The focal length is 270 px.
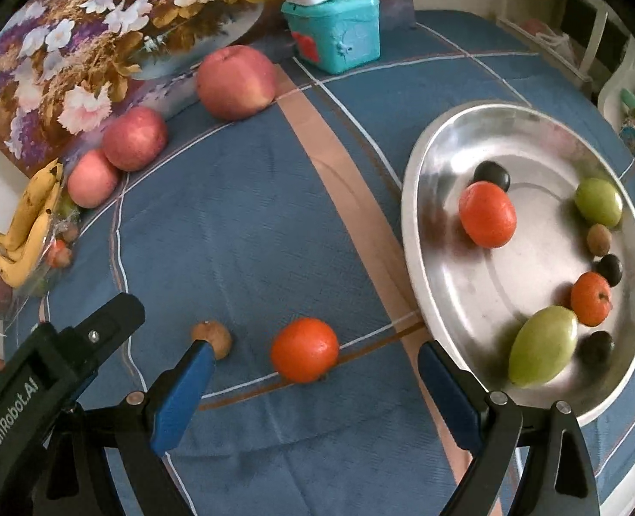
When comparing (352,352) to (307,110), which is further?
(307,110)

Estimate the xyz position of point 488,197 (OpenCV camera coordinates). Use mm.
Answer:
(96, -35, 124)

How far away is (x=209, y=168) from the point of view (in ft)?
0.680

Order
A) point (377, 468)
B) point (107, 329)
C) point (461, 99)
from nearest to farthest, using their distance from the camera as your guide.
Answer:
point (107, 329) < point (377, 468) < point (461, 99)

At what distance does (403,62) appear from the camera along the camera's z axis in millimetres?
216

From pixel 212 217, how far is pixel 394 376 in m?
0.166

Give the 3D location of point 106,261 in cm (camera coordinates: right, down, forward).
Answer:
(-21.5, 0.1, 20.7)

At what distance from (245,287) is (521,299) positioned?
0.182m

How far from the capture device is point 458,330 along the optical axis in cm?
12.8

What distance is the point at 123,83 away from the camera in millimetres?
195

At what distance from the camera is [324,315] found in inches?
6.02

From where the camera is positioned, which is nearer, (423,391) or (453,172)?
(423,391)

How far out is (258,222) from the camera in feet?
0.586

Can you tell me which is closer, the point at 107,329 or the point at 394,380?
the point at 107,329

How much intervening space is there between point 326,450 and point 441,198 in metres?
0.173

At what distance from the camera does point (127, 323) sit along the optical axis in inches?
3.61

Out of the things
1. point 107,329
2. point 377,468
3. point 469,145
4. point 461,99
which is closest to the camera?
point 107,329

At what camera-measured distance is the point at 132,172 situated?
0.791 ft

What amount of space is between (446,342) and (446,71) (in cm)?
26.6

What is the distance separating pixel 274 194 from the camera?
182 millimetres

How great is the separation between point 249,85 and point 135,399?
232 millimetres

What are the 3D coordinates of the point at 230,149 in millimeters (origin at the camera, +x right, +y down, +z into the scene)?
(-75, -95, 209)

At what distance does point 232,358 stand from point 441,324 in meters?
0.125
